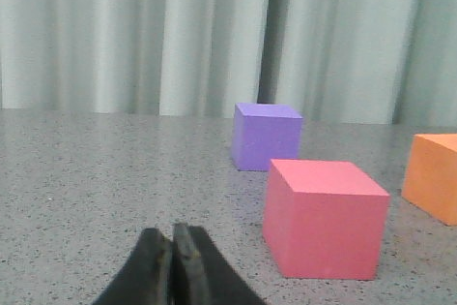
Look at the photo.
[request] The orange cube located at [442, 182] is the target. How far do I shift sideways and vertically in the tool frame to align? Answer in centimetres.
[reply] right by 23.1 centimetres, down by 9.2 centimetres
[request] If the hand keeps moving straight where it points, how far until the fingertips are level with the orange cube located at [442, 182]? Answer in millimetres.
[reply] roughly 267 millimetres
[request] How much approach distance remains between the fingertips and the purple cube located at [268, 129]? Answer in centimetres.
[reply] roughly 35.7 centimetres
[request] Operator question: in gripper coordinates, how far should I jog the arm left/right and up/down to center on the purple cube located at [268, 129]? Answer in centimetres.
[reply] right by 10.3 centimetres, down by 7.3 centimetres
